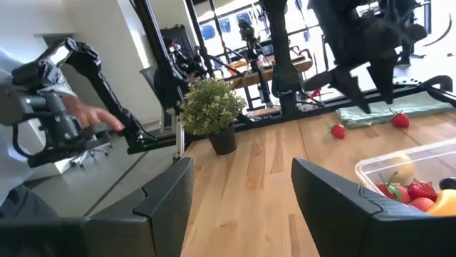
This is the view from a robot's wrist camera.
Question: Operator check: the red strawberry located at (x=420, y=189) left or right of TCP?
Answer: right

Question: how far ahead of the gripper tips is the red strawberry located at (x=420, y=189) along its axis
Answer: ~17.2 cm

Question: In the picture from the camera on the wrist, what's the up/down difference between the red strawberry located at (x=420, y=189) and the gripper's direction line?
Answer: down by 13.6 cm

